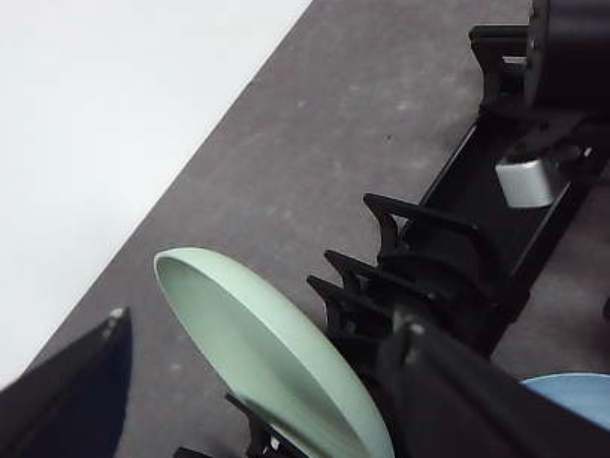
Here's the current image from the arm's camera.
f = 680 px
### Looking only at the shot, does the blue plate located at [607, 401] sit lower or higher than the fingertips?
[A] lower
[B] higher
A

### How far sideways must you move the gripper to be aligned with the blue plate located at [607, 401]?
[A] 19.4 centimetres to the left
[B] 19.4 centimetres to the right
B

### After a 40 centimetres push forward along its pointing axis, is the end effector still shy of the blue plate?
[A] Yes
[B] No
B

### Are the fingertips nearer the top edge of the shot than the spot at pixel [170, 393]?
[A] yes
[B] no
A

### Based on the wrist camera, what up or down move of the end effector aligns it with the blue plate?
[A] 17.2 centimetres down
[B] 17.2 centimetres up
A

